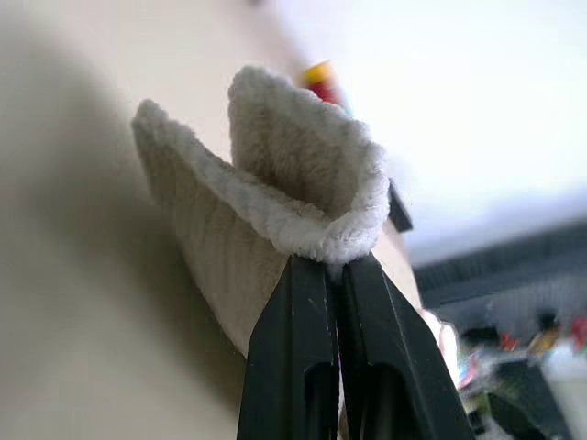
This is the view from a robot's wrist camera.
the surface at (340, 179) distance from viewpoint	97 mm
closer one (the surface at (325, 72), the surface at (315, 312))	the surface at (315, 312)
the surface at (266, 343) z distance from camera	62 mm
